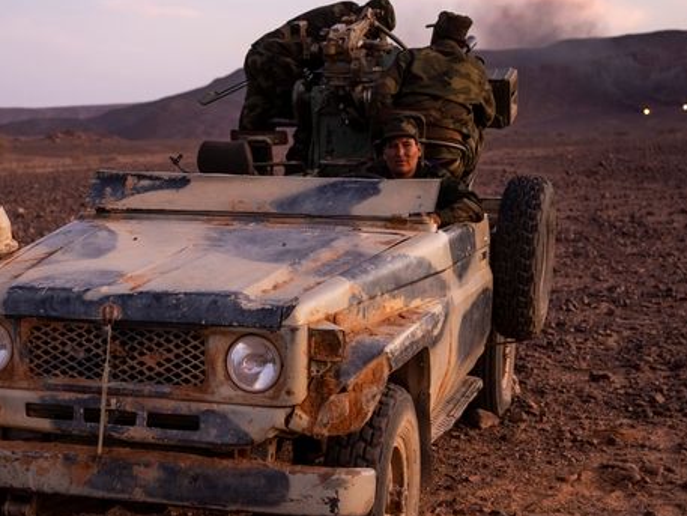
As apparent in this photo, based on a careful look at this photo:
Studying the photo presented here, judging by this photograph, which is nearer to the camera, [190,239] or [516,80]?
[190,239]

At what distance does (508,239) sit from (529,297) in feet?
0.98

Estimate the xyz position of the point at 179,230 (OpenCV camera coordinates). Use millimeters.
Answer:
(-698, -116, 5666)

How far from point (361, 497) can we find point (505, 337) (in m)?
2.73

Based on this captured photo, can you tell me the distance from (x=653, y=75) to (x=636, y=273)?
64.8 metres

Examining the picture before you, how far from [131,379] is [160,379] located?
0.10 metres

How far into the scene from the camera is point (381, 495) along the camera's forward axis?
4.63 meters

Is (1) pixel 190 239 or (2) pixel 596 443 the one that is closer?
(1) pixel 190 239

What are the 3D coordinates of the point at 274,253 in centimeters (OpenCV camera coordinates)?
(-27, -2, 520)

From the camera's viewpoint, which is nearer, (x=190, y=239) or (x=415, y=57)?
(x=190, y=239)

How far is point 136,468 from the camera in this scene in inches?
173

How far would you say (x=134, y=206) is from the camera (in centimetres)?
605

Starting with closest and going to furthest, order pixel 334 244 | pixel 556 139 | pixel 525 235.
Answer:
pixel 334 244, pixel 525 235, pixel 556 139

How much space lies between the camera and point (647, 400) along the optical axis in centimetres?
791

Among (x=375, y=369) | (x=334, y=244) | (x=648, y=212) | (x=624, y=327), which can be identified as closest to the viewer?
(x=375, y=369)

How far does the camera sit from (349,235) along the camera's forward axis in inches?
218

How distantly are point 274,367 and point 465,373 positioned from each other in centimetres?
199

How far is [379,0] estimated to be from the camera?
8.45 metres

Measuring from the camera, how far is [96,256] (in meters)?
5.19

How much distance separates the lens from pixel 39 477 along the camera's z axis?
446 centimetres

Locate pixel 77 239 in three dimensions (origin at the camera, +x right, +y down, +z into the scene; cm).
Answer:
(-111, -8, 552)

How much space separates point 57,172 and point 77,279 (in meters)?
27.1

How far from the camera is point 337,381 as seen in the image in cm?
445
